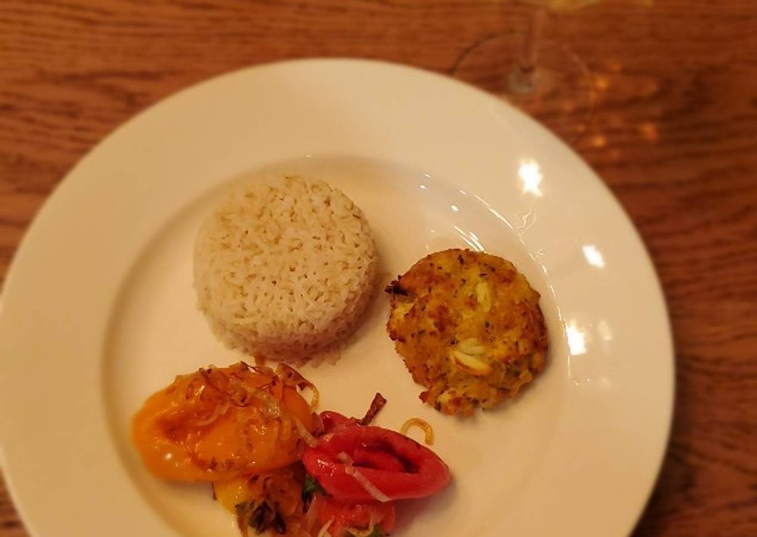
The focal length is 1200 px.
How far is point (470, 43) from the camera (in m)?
0.595
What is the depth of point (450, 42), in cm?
59.5
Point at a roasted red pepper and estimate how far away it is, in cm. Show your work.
Pixel: (373, 463)
Endpoints: (305, 450), (449, 478)
Apparent span = √((449 − 305)² + (478 − 450)²) = 147 px
Real span ≈ 5.6 cm
Distance from the camera = focal length × real span / apparent span = 1200 × 5.6 / 147 = 45.7 cm
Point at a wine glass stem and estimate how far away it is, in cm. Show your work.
Pixel: (528, 55)
Endpoints: (519, 92), (540, 8)
Apparent span = √((540 − 519)² + (92 − 8)²) = 87 px
Real span ≈ 4.2 cm
Distance from the camera = focal length × real span / apparent span = 1200 × 4.2 / 87 = 57.9 cm
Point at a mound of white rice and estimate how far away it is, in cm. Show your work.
Pixel: (284, 268)
Endpoints: (217, 336), (350, 200)
Apparent span = √((350 − 217)² + (336 − 200)²) = 190 px
Real span ≈ 8.1 cm
Distance from the camera = focal length × real span / apparent span = 1200 × 8.1 / 190 = 51.2 cm
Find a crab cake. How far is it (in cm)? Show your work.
Pixel: (466, 330)
Endpoints: (424, 258), (509, 398)
Apparent span = √((509 − 424)² + (398 − 258)²) = 164 px
Real span ≈ 6.6 cm
Distance from the camera = focal length × real span / apparent span = 1200 × 6.6 / 164 = 48.3 cm
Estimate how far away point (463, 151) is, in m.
0.536
